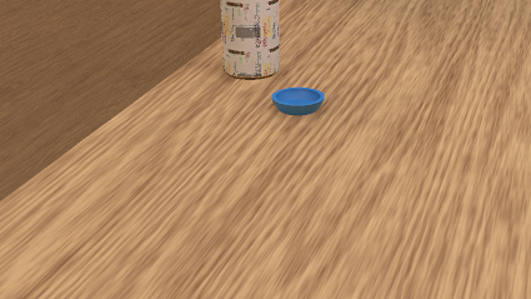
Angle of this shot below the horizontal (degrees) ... 24
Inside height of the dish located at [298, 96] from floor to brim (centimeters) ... 1.0
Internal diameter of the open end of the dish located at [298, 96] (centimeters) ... 4.6
